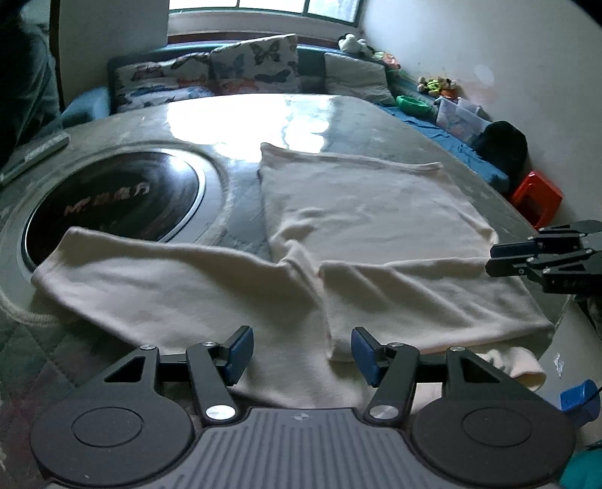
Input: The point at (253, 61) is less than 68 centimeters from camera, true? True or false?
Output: false
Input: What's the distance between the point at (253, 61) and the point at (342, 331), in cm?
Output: 191.9 centimeters
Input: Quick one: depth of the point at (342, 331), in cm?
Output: 17.2 centimeters
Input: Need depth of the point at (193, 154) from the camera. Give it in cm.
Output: 33.9 centimeters
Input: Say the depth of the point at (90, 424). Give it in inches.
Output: 1.7 inches
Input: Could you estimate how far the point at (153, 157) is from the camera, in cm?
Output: 32.4 centimeters
